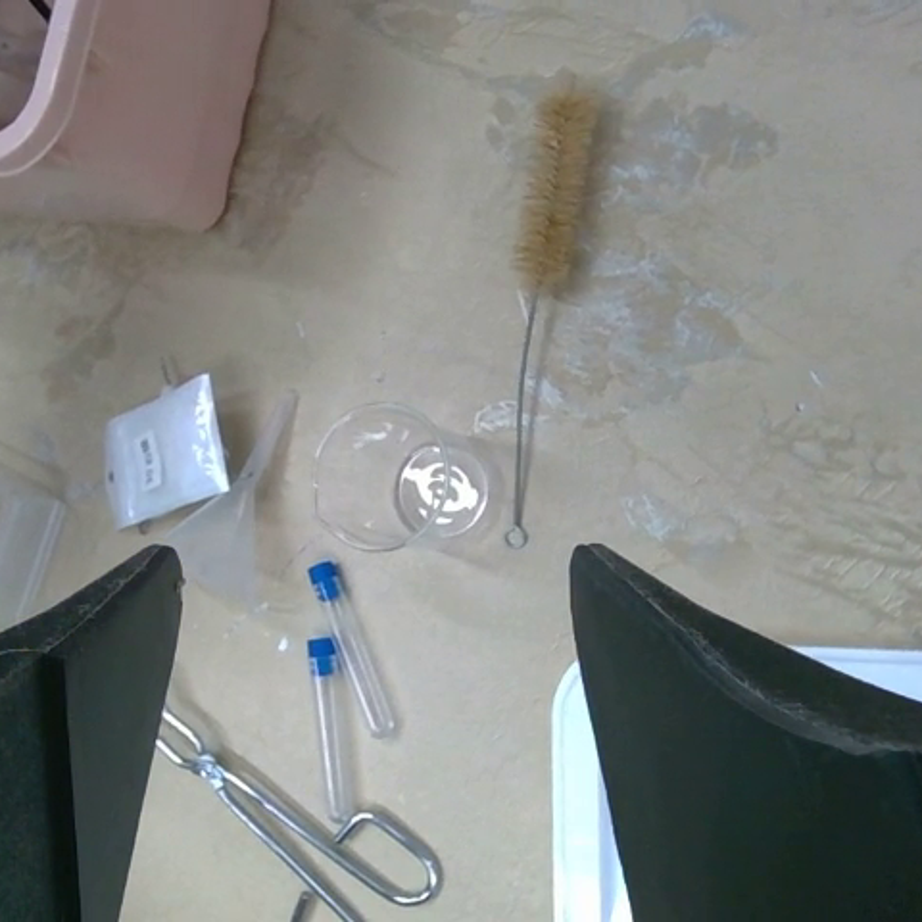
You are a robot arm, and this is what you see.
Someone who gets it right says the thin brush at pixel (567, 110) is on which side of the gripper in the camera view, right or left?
right
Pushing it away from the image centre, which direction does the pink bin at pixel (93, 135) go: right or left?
left
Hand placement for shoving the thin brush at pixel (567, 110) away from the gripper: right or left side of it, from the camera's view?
left
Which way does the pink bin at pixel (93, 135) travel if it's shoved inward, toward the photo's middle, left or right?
right
